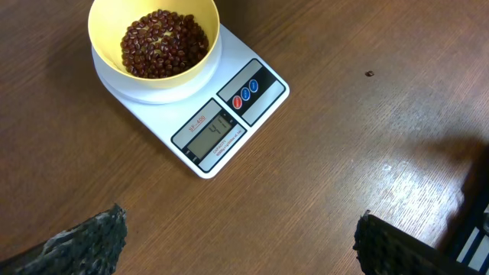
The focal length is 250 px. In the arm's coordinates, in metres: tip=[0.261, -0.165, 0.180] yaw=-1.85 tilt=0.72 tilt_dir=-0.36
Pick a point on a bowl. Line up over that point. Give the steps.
Bowl: pixel (157, 46)
Spot straight below the gripper: (231, 211)
Gap right in the image ≈ -0.085 m
Gap up in the image ≈ 0.173 m
Image right, in the arm's axes = (cos(yaw), sin(yaw)) = (cos(-1.85), sin(-1.85)) = (-0.276, -0.961)
Image up, in the arm's axes = (-sin(yaw), cos(yaw)) = (0.961, -0.276)
Move = gap right × image right + gap up × image up = -0.085 × (-0.276, -0.961) + 0.173 × (0.961, -0.276) = (0.190, 0.034) m
Target = tip + move = (0.261, -0.165) + (0.190, 0.034) = (0.451, -0.131) m
Length of the move = √(0.190² + 0.034²) = 0.193 m
Lined up to begin with (within 0.02 m)? 0.193 ≥ 0.02, so no
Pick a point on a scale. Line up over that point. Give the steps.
Scale: pixel (212, 137)
Spot straight below the gripper: (231, 211)
Gap right in the image ≈ -0.023 m
Gap up in the image ≈ 0.081 m
Image right, in the arm's axes = (cos(yaw), sin(yaw)) = (cos(-1.85), sin(-1.85)) = (-0.276, -0.961)
Image up, in the arm's axes = (-sin(yaw), cos(yaw)) = (0.961, -0.276)
Move = gap right × image right + gap up × image up = -0.023 × (-0.276, -0.961) + 0.081 × (0.961, -0.276) = (0.084, 0.000) m
Target = tip + move = (0.261, -0.165) + (0.084, 0.000) = (0.345, -0.165) m
Length of the move = √(0.084² + 0.000²) = 0.084 m
Lined up to begin with (within 0.02 m)? 0.084 ≥ 0.02, so no
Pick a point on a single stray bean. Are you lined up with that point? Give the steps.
Single stray bean: pixel (369, 74)
Spot straight below the gripper: (231, 211)
Gap right in the image ≈ 0.185 m
Gap up in the image ≈ 0.181 m
Image right, in the arm's axes = (cos(yaw), sin(yaw)) = (cos(-1.85), sin(-1.85)) = (-0.276, -0.961)
Image up, in the arm's axes = (-sin(yaw), cos(yaw)) = (0.961, -0.276)
Move = gap right × image right + gap up × image up = 0.185 × (-0.276, -0.961) + 0.181 × (0.961, -0.276) = (0.123, -0.228) m
Target = tip + move = (0.261, -0.165) + (0.123, -0.228) = (0.384, -0.393) m
Length of the move = √(0.123² + (-0.228)²) = 0.259 m
Lined up (within 0.02 m)? 0.259 ≥ 0.02, so no
